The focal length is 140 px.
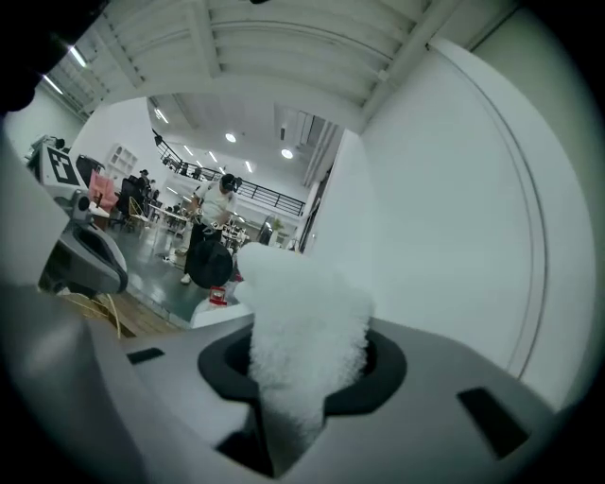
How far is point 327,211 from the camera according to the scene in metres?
1.824

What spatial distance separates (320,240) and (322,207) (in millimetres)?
821

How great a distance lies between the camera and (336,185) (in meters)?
1.854

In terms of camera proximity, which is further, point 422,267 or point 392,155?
point 392,155

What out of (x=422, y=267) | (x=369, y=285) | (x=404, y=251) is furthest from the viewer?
(x=369, y=285)

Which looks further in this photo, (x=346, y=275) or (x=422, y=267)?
(x=346, y=275)

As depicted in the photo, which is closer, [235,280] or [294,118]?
[235,280]

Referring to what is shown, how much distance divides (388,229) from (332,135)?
463.4cm

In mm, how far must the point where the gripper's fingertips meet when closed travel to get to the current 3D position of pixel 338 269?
823

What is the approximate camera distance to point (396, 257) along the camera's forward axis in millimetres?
448

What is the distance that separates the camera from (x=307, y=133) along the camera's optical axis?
14.814 feet

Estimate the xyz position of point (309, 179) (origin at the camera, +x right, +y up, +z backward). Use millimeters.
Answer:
(455, 2855, -6539)

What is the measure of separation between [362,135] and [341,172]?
1.822 ft

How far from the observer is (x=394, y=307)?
1.214ft

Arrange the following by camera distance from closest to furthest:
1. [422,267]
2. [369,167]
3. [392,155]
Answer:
[422,267], [392,155], [369,167]

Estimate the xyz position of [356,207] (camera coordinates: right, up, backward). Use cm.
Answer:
(39.9, 21.9, -95.3)

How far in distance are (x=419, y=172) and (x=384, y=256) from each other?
369mm

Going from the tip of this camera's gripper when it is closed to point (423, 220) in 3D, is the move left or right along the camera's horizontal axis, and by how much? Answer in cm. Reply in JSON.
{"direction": "right", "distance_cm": 40.8}

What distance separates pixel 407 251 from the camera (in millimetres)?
406

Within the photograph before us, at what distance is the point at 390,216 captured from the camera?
21.83 inches

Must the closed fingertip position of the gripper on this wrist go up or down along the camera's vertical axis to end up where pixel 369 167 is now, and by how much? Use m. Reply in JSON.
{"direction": "up", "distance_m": 0.585}

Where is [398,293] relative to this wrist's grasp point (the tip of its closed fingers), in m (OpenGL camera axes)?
(0.316, -0.120, -0.275)

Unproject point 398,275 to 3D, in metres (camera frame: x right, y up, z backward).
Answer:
(0.325, -0.122, -0.410)

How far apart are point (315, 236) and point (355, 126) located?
1459mm

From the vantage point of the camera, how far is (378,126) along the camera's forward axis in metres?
0.950

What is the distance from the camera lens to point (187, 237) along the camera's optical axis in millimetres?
2570

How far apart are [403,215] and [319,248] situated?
113.0 cm
